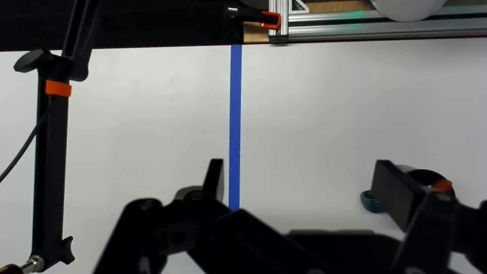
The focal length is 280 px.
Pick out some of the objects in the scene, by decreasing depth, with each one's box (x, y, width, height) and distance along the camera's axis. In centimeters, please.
blue tape strip: [229, 45, 13, 164], 58.7 cm
black orange clamp: [225, 1, 56, 29], 54.3 cm
orange object: [431, 179, 21, 12], 44.0 cm

